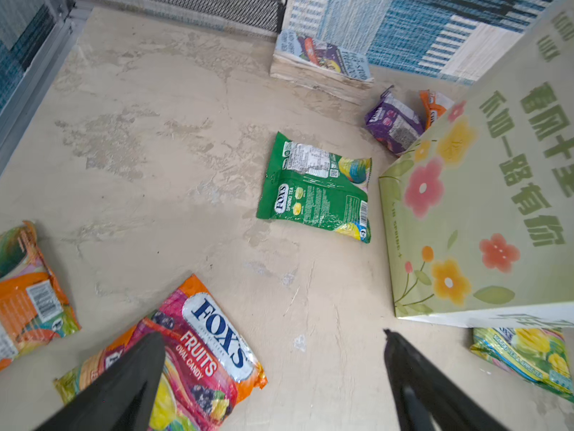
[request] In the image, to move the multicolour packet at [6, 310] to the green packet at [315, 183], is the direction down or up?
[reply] up
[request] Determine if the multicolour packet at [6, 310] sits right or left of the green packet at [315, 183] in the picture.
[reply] left
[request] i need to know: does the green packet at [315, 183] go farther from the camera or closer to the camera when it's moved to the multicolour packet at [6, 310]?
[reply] closer
